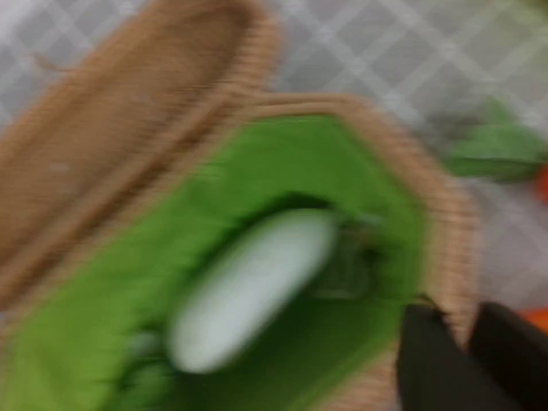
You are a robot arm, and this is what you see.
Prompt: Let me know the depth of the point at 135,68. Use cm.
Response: 40.5 centimeters

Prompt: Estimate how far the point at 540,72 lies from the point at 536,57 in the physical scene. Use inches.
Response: 0.4 inches

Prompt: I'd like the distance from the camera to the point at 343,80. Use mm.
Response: 403 millimeters

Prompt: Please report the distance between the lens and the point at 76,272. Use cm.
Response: 27.3 centimeters

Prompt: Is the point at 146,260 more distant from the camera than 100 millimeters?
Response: Yep

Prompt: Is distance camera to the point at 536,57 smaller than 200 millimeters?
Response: Nope

